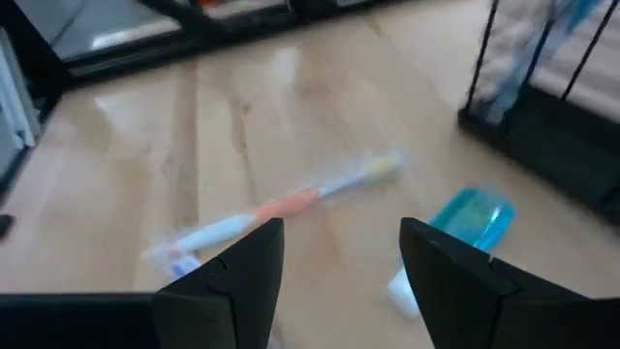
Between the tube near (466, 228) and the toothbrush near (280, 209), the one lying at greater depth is the toothbrush.
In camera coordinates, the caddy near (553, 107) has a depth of twenty-five centimetres.
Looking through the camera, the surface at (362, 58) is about thirty-seven centimetres away.
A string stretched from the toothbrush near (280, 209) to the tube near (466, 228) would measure thirteen centimetres.
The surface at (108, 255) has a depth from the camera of twenty-three centimetres.
